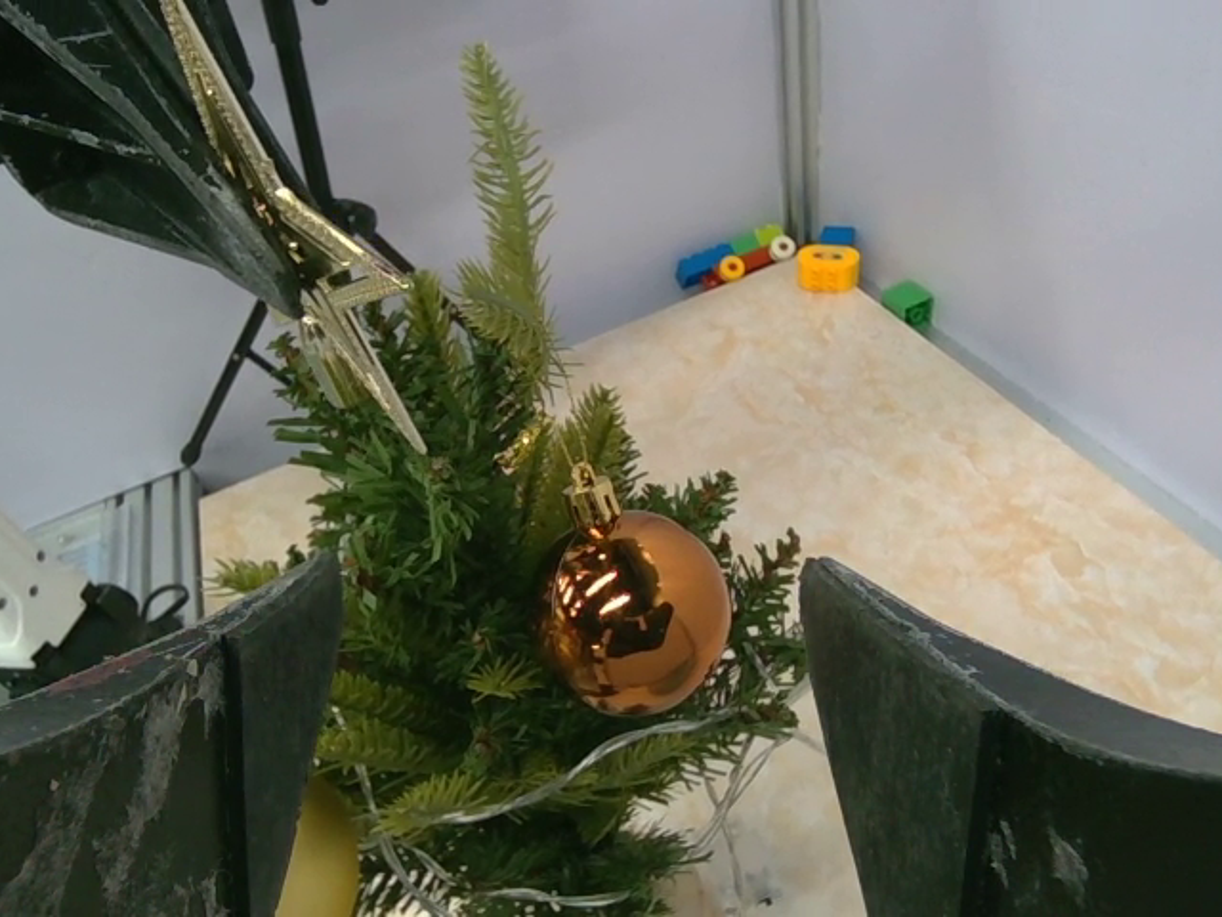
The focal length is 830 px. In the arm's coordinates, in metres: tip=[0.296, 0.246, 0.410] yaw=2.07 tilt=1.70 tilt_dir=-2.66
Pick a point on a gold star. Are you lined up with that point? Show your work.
Gold star: at (331, 256)
Going straight down, the gripper lands at: (612, 728)
Error right in the image ≈ -0.039 m
Error up in the image ≈ 0.045 m
Image right, in the arm's axes = (cos(yaw), sin(yaw)) = (cos(2.07), sin(2.07)) = (-0.479, 0.878)
Image up, in the arm's axes = (-sin(yaw), cos(yaw)) = (-0.878, -0.479)
Move = error right × image right + error up × image up = -0.039 × (-0.479, 0.878) + 0.045 × (-0.878, -0.479) = (-0.021, -0.056) m
New position = tip + move = (0.296, 0.246) + (-0.021, -0.056) = (0.275, 0.190) m
Distance to move = √((-0.021)² + (-0.056)²) = 0.060 m
Lined up (within 0.02 m)? 0.060 ≥ 0.02, so no
